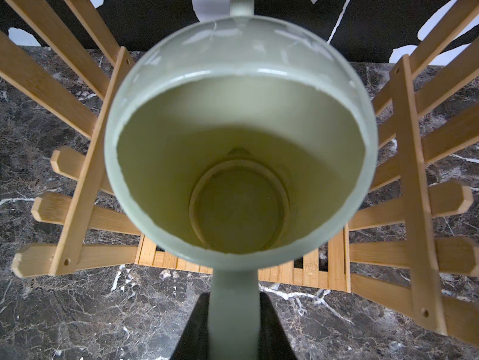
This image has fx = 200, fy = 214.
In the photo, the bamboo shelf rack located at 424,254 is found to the right of the gripper.
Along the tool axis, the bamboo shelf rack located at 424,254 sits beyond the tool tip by 4.7 cm.
